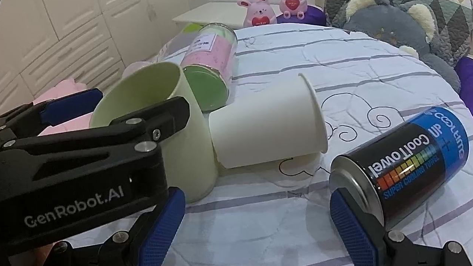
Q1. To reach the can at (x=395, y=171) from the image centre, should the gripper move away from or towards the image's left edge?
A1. away from

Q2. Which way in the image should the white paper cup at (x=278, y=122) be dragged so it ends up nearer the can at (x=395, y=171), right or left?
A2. right

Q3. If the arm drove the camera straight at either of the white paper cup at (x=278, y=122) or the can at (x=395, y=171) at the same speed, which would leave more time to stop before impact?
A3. the white paper cup

